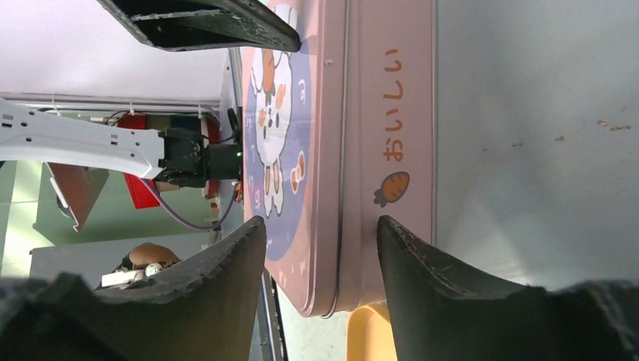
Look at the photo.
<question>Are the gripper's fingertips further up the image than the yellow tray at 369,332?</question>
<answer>Yes.</answer>
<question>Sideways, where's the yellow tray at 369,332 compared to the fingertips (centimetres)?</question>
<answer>It's 3.4 centimetres to the right.</answer>
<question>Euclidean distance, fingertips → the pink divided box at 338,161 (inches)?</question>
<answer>Something like 1.1 inches.</answer>
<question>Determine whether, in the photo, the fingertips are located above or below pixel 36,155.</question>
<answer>In the photo, the fingertips are below pixel 36,155.</answer>
